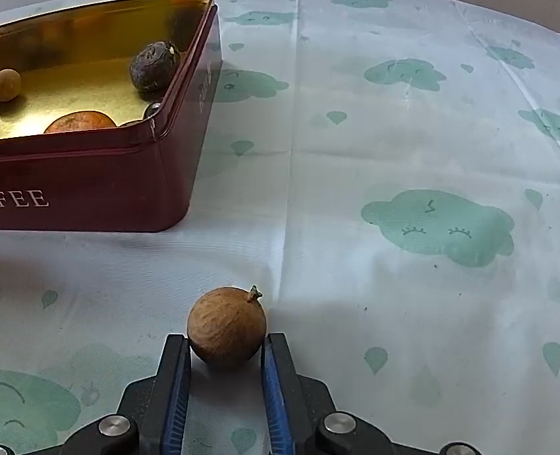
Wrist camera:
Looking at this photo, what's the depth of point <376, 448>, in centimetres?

7.0

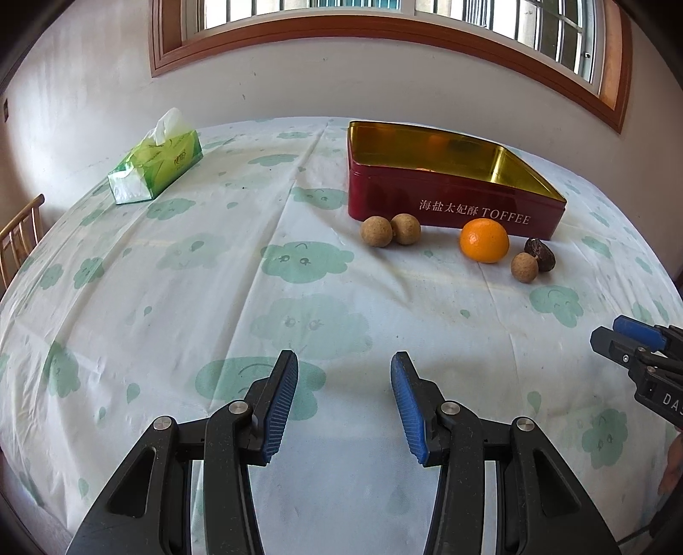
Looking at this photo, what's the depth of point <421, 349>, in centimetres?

14.1

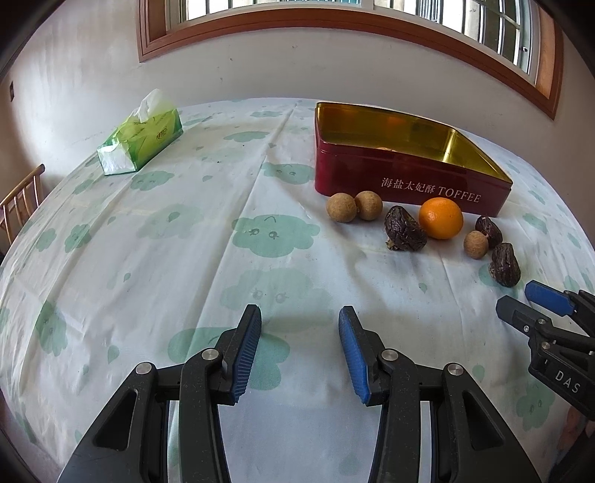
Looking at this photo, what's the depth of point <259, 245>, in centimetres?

16.6

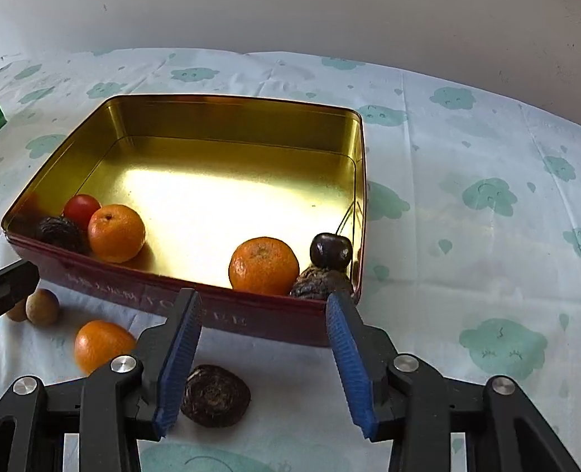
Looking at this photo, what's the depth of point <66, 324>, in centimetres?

18.8

